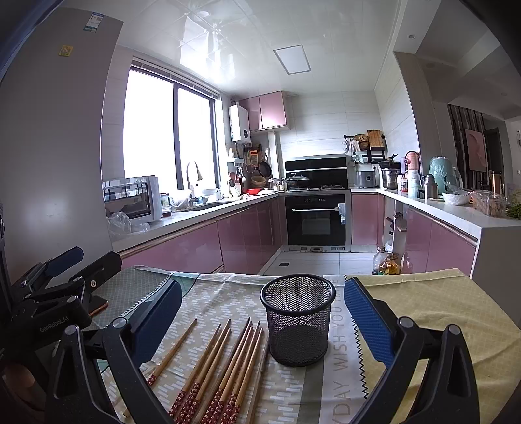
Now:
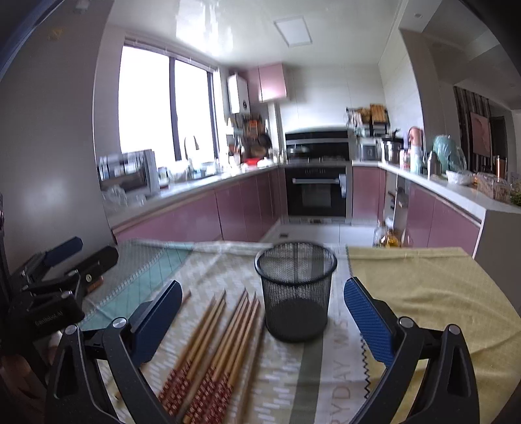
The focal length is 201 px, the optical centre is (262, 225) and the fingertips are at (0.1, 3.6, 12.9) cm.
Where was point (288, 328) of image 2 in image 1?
[291, 353]
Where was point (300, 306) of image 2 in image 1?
[302, 332]
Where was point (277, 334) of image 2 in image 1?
[281, 359]
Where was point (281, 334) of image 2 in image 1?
[285, 359]
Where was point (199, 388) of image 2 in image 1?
[208, 408]
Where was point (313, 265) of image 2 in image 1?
[314, 295]
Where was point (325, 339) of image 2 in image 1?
[326, 362]
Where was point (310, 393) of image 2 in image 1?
[312, 410]
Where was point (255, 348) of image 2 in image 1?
[260, 372]
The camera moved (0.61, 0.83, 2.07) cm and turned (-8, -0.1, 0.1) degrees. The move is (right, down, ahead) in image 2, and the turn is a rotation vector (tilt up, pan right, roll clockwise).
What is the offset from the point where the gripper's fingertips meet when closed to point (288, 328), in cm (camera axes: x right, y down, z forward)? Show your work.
Same point in image 1: (291, 353)
Lens distortion: too large to triangulate
Depth by eye ≈ 20.3 cm
Right of the camera ≈ 3.0 cm
Down from the camera ≈ 11.5 cm
Offset = (right, down, depth) - fingertips = (3.0, 11.5, 20.3) - (0.1, 3.6, 12.9) = (2.9, 7.9, 7.4) cm
Is that point where the fingertips would close? no
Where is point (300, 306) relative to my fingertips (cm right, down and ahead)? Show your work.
Same point in image 1: (302, 332)
Lens distortion: too large to triangulate
Depth by eye ≈ 18.7 cm
Right of the camera ≈ 3.9 cm
Down from the camera ≈ 8.0 cm
Offset = (right, down, depth) - fingertips = (3.9, 8.0, 18.7) - (0.1, 3.6, 12.9) = (3.8, 4.4, 5.8) cm
Is that point where the fingertips would close? no
